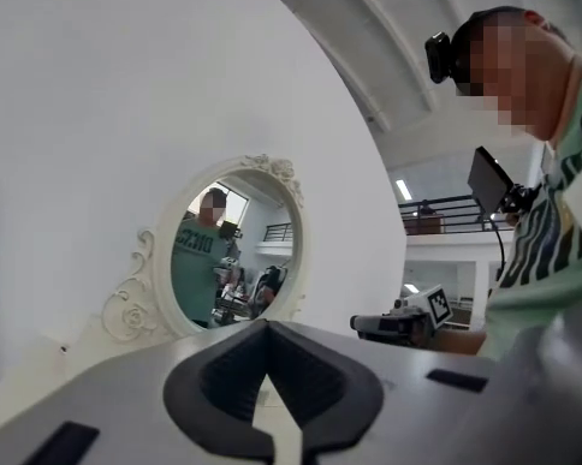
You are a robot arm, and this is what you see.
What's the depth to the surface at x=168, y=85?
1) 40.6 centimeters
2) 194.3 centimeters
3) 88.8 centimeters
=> 1) 40.6 centimeters
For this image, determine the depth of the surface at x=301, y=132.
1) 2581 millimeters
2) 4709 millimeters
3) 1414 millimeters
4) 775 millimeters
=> 4) 775 millimeters
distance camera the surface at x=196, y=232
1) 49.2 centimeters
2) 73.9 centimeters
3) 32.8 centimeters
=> 1) 49.2 centimeters
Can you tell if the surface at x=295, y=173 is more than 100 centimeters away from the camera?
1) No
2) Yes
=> 1) No
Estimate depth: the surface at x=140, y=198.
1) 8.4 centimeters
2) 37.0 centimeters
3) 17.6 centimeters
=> 2) 37.0 centimeters
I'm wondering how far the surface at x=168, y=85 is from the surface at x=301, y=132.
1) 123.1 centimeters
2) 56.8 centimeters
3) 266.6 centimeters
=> 2) 56.8 centimeters
